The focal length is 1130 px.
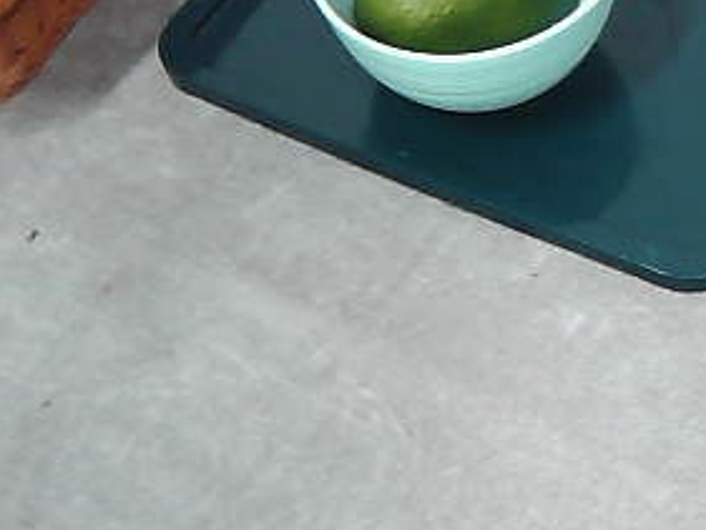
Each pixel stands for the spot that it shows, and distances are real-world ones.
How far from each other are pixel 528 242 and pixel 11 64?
0.228 metres

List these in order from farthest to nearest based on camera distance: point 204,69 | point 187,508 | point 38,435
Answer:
point 204,69
point 38,435
point 187,508

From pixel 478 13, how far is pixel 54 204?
0.185 meters

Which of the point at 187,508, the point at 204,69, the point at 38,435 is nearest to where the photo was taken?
the point at 187,508

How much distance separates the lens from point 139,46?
522 millimetres

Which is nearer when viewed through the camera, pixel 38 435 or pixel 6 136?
pixel 38 435

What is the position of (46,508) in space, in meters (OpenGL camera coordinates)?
(-0.103, -0.084, -0.402)

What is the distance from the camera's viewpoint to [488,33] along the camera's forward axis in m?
0.426

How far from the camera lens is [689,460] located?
0.361 metres

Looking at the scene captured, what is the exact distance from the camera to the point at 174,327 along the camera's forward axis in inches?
17.08

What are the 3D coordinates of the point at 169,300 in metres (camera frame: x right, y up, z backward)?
(-0.068, -0.014, -0.442)

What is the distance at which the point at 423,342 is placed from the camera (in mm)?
409

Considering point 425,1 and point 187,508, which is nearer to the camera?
point 187,508

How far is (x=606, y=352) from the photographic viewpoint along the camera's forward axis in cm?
39.1

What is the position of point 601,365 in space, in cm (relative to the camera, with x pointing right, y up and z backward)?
(8.6, -3.5, -38.8)

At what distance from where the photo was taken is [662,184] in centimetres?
42.1

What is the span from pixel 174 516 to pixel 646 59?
0.255 metres

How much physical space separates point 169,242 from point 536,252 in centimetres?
14.2

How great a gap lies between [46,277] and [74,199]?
3.7 cm

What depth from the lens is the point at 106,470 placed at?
40.5 centimetres

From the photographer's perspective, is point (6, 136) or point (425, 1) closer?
point (425, 1)

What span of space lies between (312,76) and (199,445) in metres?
0.169

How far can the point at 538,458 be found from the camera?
0.373 m
